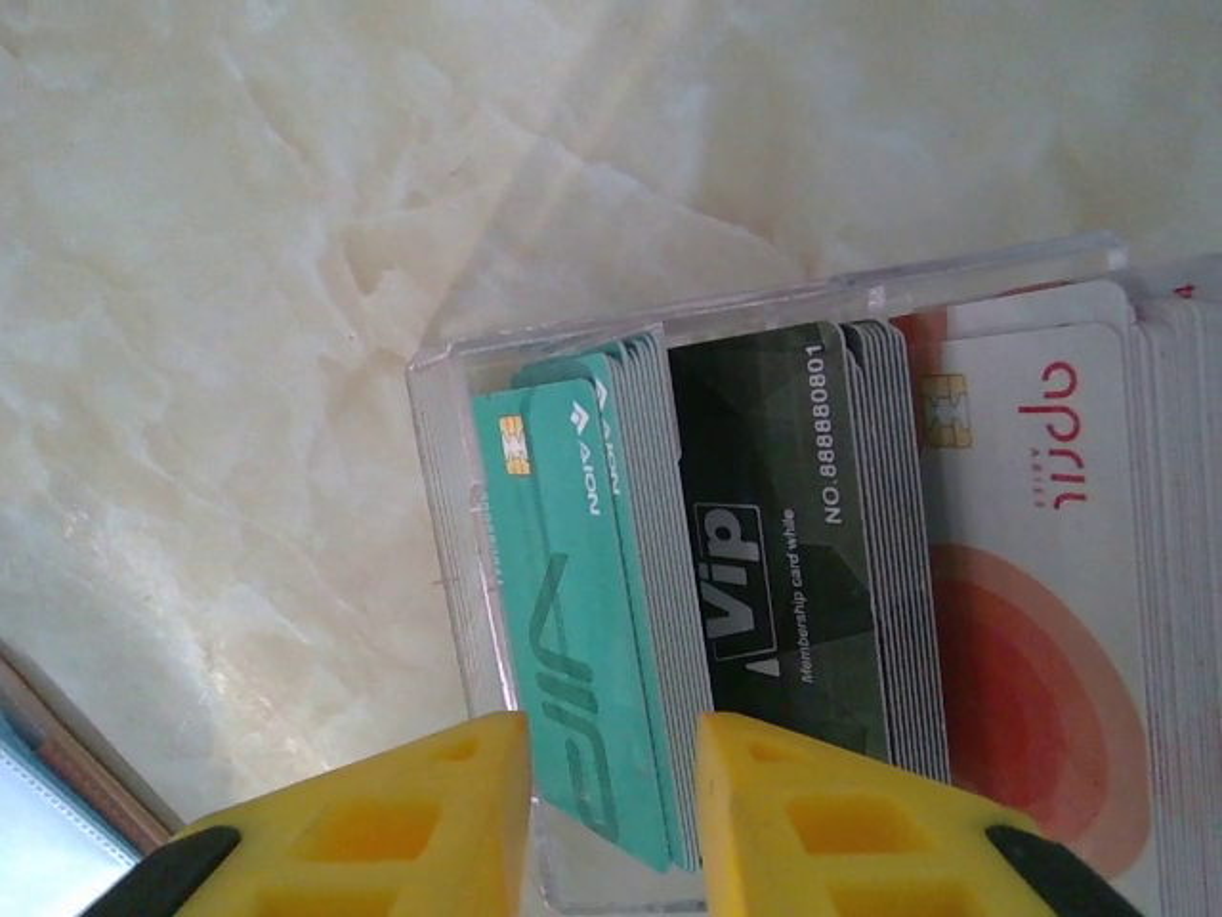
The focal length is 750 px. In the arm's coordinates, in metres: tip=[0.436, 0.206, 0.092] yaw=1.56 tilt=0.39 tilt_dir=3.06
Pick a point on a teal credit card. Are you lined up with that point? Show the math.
Teal credit card: pixel (554, 520)
Spot straight below the gripper: (609, 666)
Error right in the image ≈ -0.009 m
Error up in the image ≈ 0.024 m
Image right, in the arm's axes = (cos(yaw), sin(yaw)) = (cos(1.56), sin(1.56)) = (0.011, 1.000)
Image up, in the arm's axes = (-sin(yaw), cos(yaw)) = (-1.000, 0.011)
Move = error right · image right + error up · image up = -0.009 · (0.011, 1.000) + 0.024 · (-1.000, 0.011) = (-0.024, -0.009) m
Goal = tip + move = (0.436, 0.206) + (-0.024, -0.009) = (0.412, 0.197) m
Length of the move = √((-0.024)² + (-0.009)²) = 0.026 m
Lined up (within 0.02 m)? 0.026 ≥ 0.02, so no
